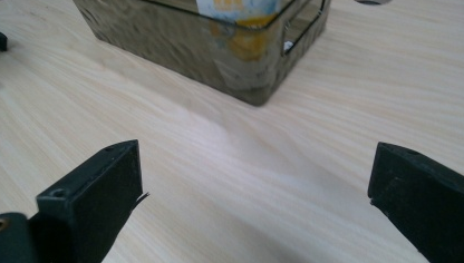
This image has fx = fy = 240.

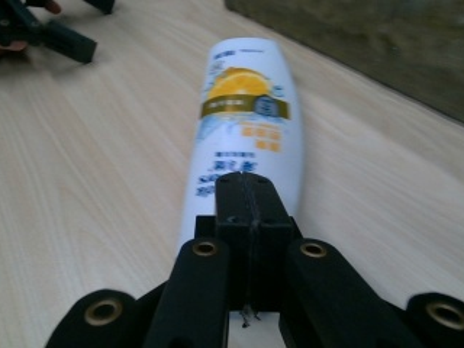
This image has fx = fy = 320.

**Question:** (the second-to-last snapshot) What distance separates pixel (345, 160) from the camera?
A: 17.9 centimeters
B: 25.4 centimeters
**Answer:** A

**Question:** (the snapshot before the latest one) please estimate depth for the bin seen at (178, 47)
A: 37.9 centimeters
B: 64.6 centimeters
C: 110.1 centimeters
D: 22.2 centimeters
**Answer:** D

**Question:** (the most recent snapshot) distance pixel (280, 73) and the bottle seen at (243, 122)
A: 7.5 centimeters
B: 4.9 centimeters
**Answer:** B

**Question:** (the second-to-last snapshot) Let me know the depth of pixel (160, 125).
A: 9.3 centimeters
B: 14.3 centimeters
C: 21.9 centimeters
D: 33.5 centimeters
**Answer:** C

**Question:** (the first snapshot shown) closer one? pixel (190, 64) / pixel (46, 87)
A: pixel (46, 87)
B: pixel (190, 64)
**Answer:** B

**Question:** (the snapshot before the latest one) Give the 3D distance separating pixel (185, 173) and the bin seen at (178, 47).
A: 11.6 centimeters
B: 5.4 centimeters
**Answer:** A

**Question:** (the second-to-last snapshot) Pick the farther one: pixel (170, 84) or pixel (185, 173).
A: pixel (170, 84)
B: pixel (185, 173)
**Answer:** A

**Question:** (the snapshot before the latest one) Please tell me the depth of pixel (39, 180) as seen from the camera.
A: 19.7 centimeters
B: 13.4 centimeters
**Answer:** A

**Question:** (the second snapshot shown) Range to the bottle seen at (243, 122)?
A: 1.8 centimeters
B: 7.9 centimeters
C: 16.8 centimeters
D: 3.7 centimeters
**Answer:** C

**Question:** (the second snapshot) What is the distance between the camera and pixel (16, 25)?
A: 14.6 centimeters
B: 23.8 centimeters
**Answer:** B

